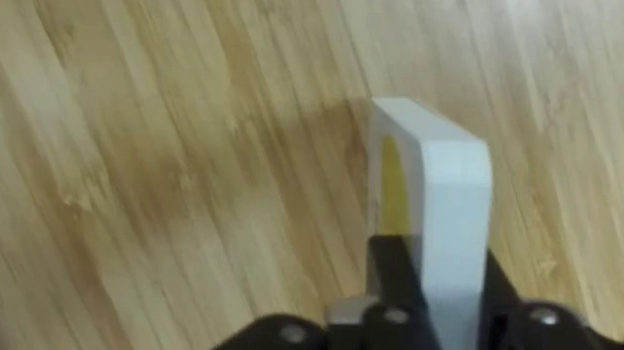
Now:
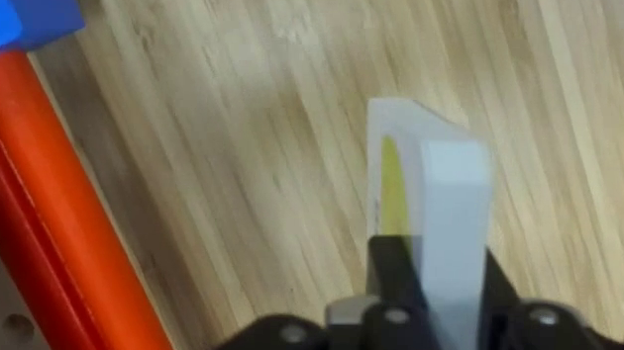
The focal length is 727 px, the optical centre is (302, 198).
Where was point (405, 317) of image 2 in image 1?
on the gripper
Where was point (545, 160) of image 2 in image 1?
hidden
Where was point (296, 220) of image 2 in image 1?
out of view
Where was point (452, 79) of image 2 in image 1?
[295, 242]
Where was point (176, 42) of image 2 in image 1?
out of view
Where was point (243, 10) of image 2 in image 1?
[12, 170]
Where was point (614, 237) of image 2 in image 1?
out of view
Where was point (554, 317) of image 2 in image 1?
on the gripper
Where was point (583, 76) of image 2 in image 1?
hidden
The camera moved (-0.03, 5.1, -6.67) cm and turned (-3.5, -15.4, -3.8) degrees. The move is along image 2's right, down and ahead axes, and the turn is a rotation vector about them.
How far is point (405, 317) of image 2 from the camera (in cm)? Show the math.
Same point in image 1: it moves with the camera, so can't triangulate
Depth by eye ≈ 12.7 cm
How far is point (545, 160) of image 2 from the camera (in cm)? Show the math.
Same point in image 1: hidden, so can't triangulate
Depth by eye ≈ 30.6 cm
